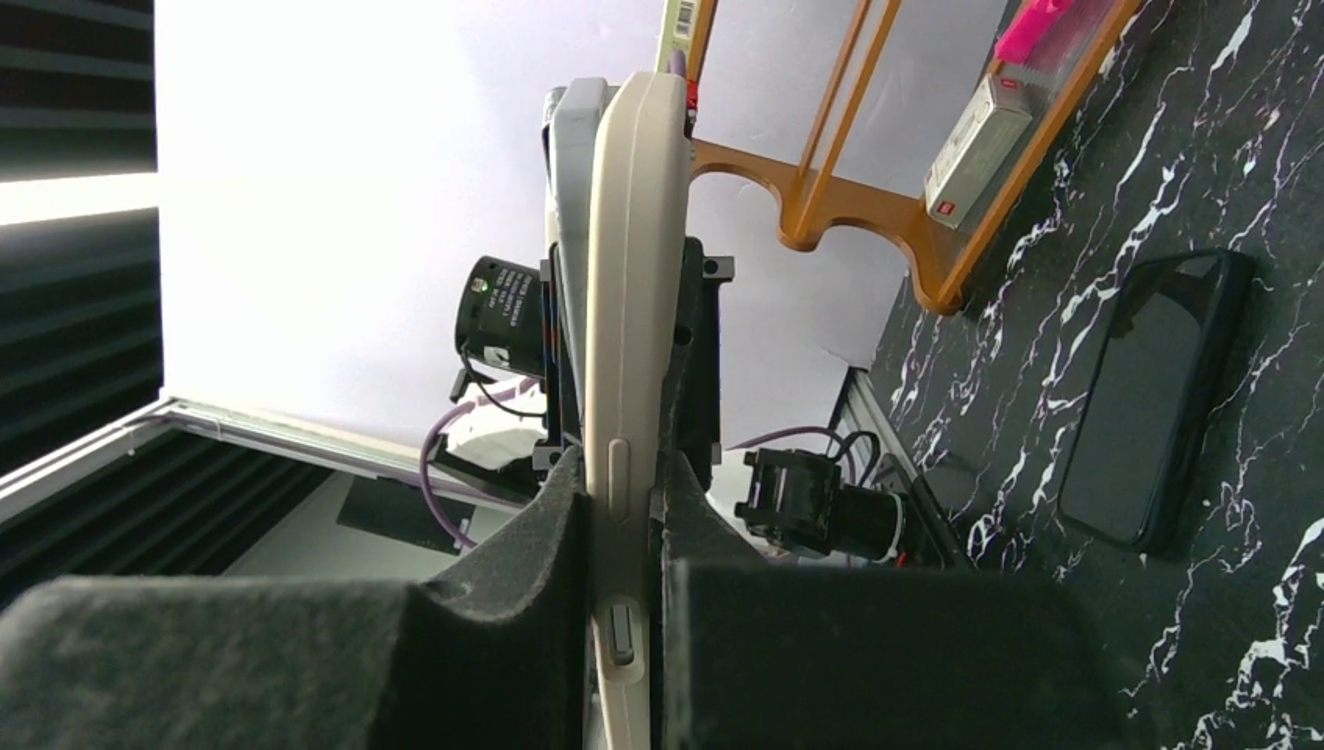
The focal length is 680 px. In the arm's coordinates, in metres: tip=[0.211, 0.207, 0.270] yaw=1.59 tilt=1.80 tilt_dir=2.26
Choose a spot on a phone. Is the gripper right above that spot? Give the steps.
Phone: at (1174, 319)
Spot straight below the gripper: right of the picture
Offset right in the picture ≈ 0.127 m (as if seen from straight overhead; perspective puts the point's pixel left of the landing spot)
Offset up in the picture ≈ 0.175 m
Picture right, in the arm's axes = (cos(yaw), sin(yaw)) = (cos(1.59), sin(1.59)) = (-0.019, 1.000)
Picture up, in the arm's axes = (-sin(yaw), cos(yaw)) = (-1.000, -0.019)
Move = offset right × picture right + offset up × picture up = 0.127 × (-0.019, 1.000) + 0.175 × (-1.000, -0.019) = (-0.177, 0.124) m
New position = tip + move = (0.211, 0.207) + (-0.177, 0.124) = (0.034, 0.331) m
Distance to move = √((-0.177)² + 0.124²) = 0.216 m
Lined up (within 0.02 m)? 0.216 ≥ 0.02, so no
